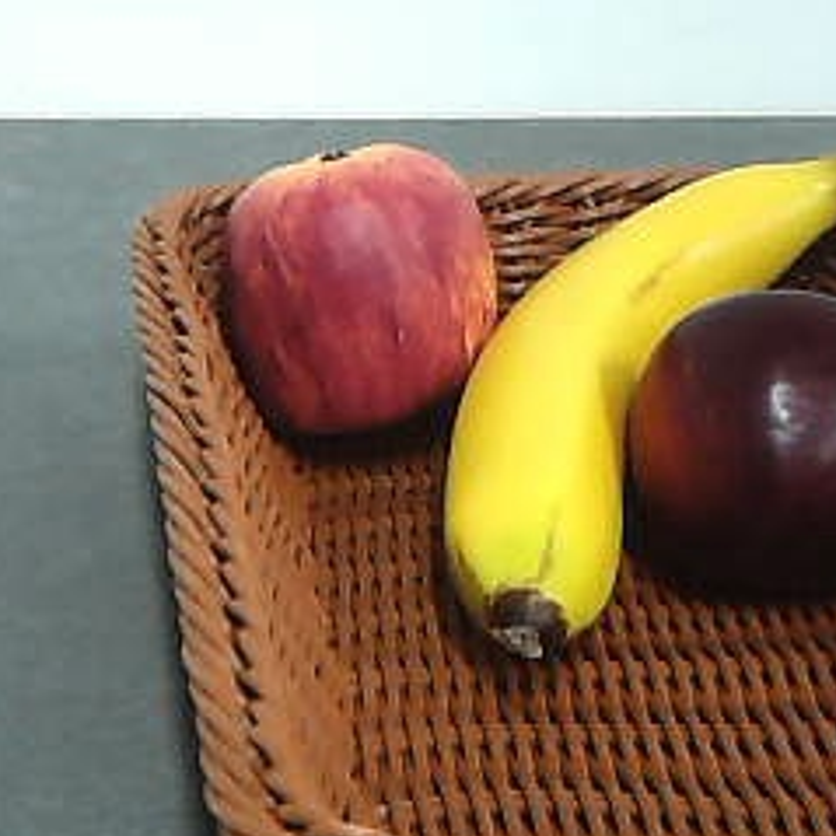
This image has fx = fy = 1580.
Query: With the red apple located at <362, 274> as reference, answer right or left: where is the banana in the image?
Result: Right
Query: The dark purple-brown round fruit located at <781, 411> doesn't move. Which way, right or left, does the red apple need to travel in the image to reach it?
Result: Right
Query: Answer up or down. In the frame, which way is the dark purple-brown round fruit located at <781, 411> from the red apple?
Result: Down
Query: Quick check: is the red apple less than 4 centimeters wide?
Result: No
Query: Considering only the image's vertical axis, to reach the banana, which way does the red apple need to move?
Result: Down
